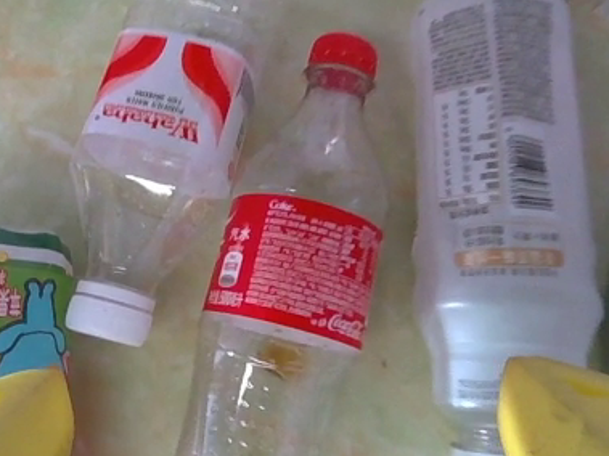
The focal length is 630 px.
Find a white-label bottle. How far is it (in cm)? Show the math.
Position in the image: (505, 288)
Opposite edges: (414, 254), (590, 235)
Size in the image = sqrt((590 - 414)^2 + (254 - 235)^2) = 177 px
Real size: about 6.2 cm
Distance from the camera = focal length * real size / size in the image = 630 * 6.2 / 177 = 22.1 cm
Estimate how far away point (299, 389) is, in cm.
21.5
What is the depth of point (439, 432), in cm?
25.3
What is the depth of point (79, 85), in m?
0.316
